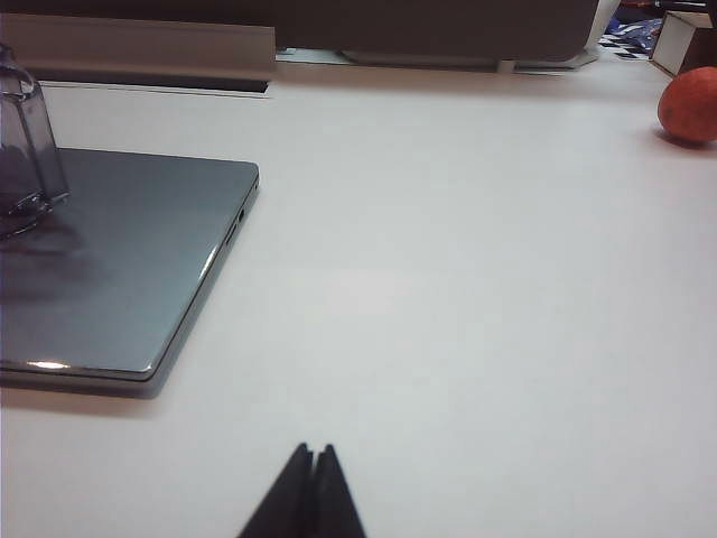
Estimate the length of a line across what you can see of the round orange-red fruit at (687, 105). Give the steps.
Real size ≈ 8.0 cm
Edge pixels: (687, 71), (687, 147)
Size in pixels = 147 - 71 = 76 px
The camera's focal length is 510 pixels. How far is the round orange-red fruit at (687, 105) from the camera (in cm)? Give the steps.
Depth = focal length * real size / size in pixels = 510 * 8.0 / 76 = 53.7 cm
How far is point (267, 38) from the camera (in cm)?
66.9
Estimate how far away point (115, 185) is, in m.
0.380
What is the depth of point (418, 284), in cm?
33.7
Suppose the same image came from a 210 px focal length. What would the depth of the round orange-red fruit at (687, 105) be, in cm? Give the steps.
Depth = focal length * real size / size in pixels = 210 * 8.0 / 76 = 22.1 cm
